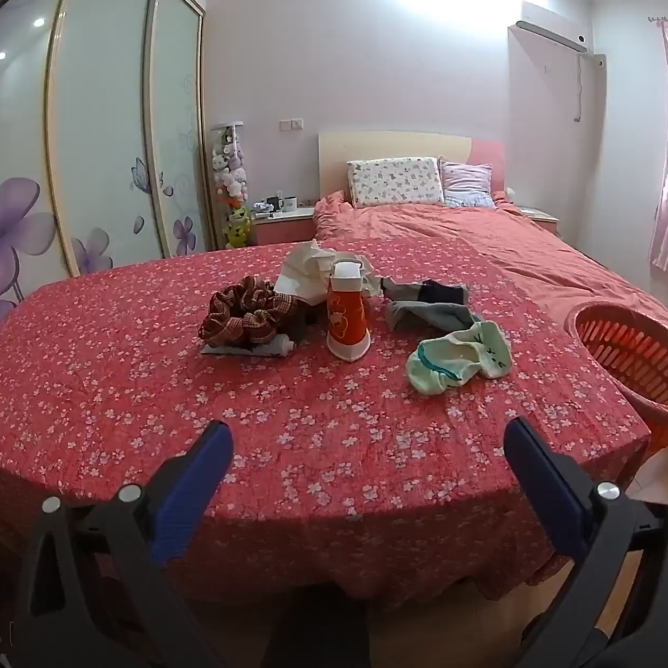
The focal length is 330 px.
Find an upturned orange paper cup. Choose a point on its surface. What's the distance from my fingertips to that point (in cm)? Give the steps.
Where the fingertips would meet: pixel (370, 419), depth ≈ 13.1 cm
Upturned orange paper cup: pixel (346, 314), depth ≈ 33.4 cm
Ahead = object depth − fingertip depth = 33.4 − 13.1 = 20.3 cm
Right of the fingertips ≈ -2.5 cm
Down from the fingertips ≈ -5.5 cm
Straight-line distance = √(ahead² + right² + down²) = √(20.3² + (-2.5)² + (-5.5)²) = 21.2 cm
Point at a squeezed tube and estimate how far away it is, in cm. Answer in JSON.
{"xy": [264, 346], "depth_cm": 32.9}
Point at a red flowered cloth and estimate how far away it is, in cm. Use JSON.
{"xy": [158, 391], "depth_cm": 27.6}
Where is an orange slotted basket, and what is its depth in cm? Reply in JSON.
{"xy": [639, 359], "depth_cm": 45.5}
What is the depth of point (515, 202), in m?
2.52
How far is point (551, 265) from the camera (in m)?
1.31
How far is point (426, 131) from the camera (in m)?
2.13
